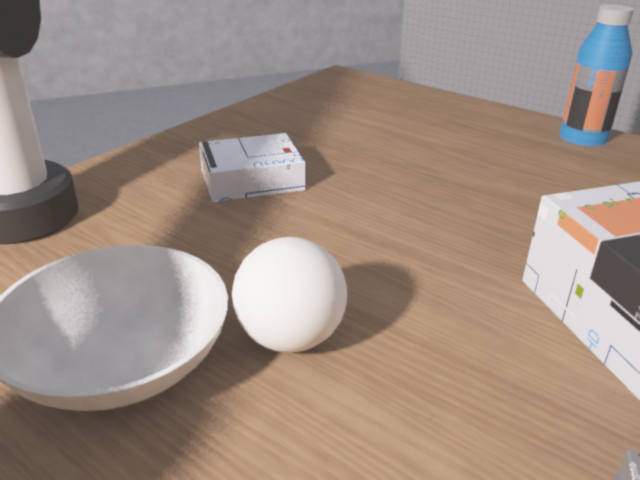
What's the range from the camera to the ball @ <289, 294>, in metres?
0.33 m

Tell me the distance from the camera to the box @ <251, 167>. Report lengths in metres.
0.52 m

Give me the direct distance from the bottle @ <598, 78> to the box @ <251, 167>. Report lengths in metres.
0.35 m

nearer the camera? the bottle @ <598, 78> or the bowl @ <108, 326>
the bowl

